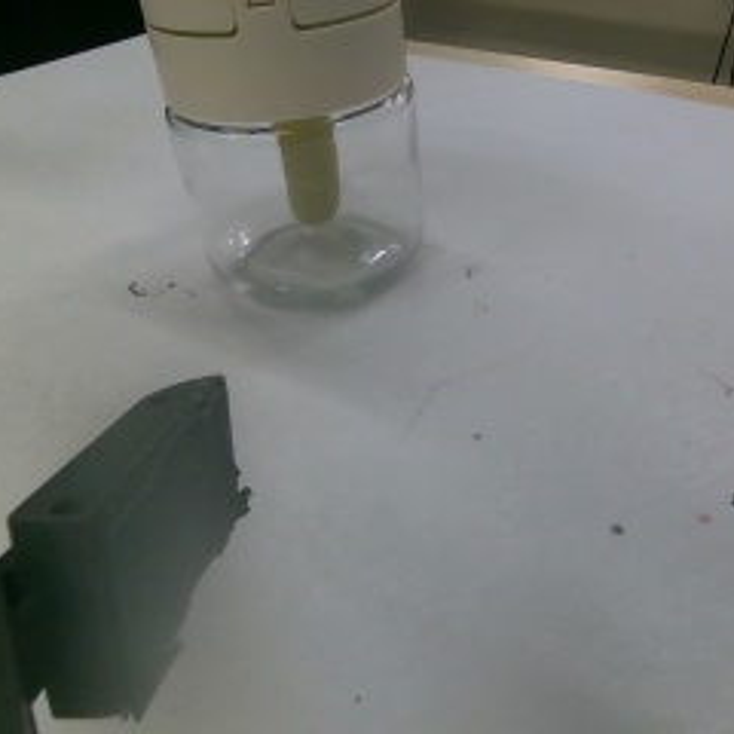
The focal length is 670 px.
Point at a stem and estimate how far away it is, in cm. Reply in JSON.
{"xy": [307, 169], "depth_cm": 21.0}
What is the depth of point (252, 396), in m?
0.209
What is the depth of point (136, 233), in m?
0.297
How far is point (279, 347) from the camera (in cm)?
22.7
